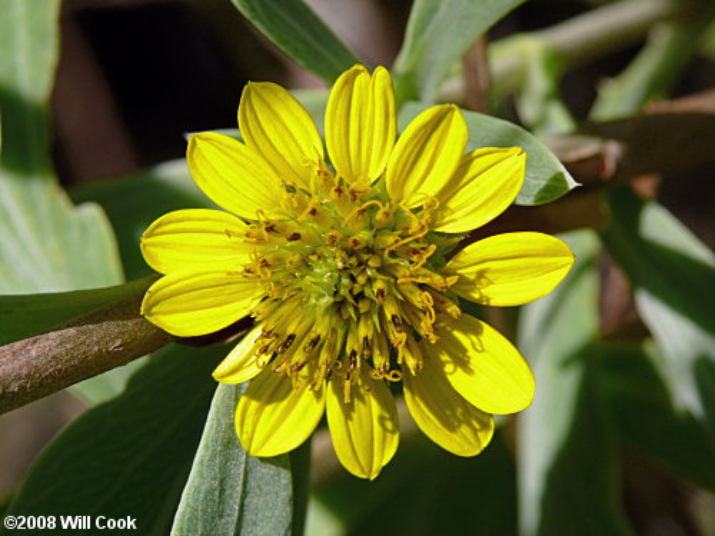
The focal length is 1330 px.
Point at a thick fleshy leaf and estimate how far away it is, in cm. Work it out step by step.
Location: (511, 136)
Endpoints: (408, 103), (574, 187)
Size in the image = sqrt((574 - 408)^2 + (187 - 103)^2) = 186 px
True size: about 1.3 cm
Depth = focal length * true size / size in the image = 1330 * 1.3 / 186 = 9.3 cm
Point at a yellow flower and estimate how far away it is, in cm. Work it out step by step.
Location: (352, 272)
Endpoints: (193, 139), (519, 409)
Size in the image = sqrt((519 - 193)^2 + (409 - 139)^2) = 423 px
True size: about 3.0 cm
Depth = focal length * true size / size in the image = 1330 * 3.0 / 423 = 9.4 cm
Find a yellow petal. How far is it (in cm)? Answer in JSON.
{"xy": [511, 268], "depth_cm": 9.2}
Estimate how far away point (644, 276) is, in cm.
11.9
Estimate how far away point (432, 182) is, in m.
0.093
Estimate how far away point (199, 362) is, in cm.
10.4
